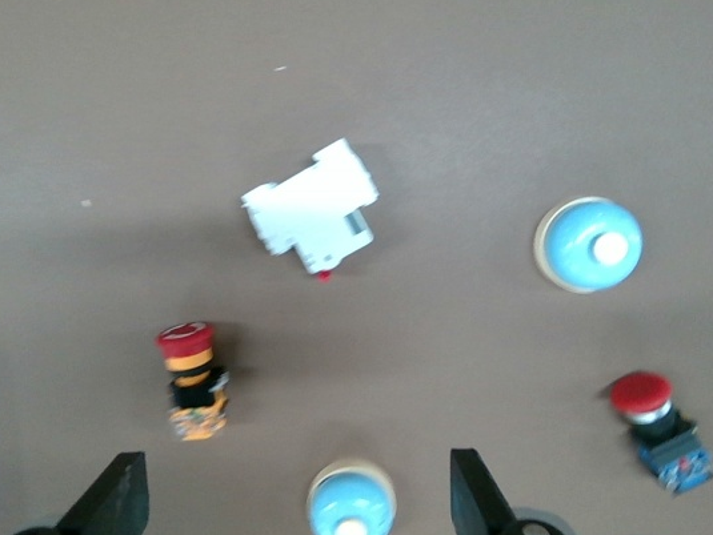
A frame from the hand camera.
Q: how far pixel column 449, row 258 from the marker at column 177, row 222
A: not visible
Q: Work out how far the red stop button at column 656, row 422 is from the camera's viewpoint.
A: 0.350 meters
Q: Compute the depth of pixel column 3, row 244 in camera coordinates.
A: 0.361 meters
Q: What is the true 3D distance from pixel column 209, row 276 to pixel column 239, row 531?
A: 0.202 meters
